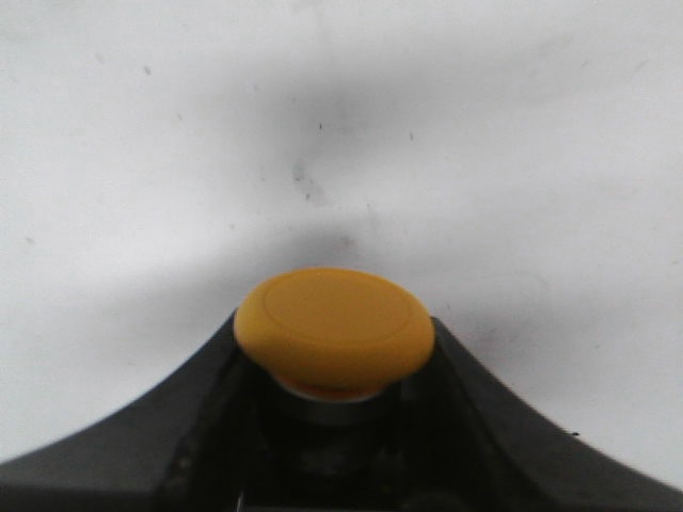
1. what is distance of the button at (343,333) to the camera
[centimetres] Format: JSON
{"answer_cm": 9.6}
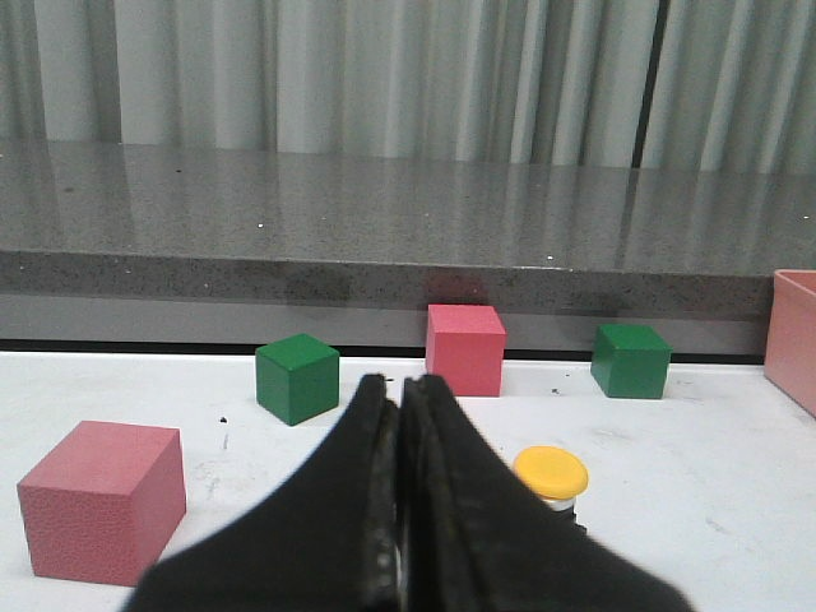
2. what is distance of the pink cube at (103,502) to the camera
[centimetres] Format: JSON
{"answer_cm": 31.4}
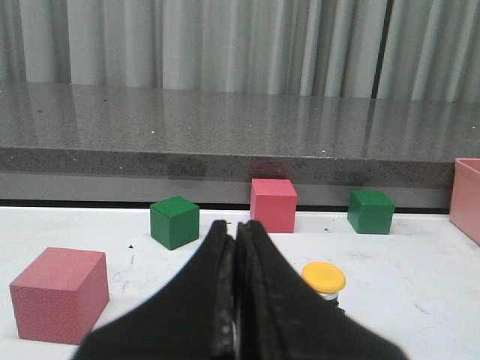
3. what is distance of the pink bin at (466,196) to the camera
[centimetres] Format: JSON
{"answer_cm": 54.4}
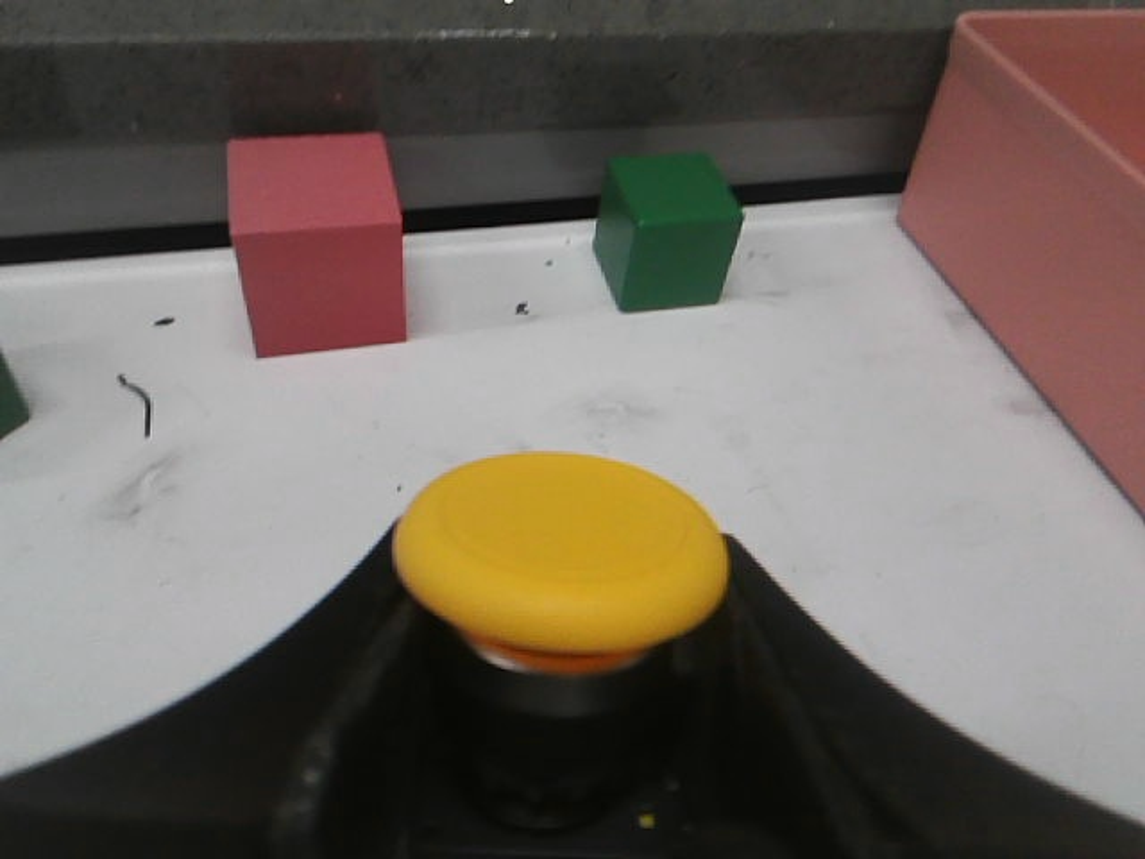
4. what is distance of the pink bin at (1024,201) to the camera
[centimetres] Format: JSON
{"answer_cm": 36.7}
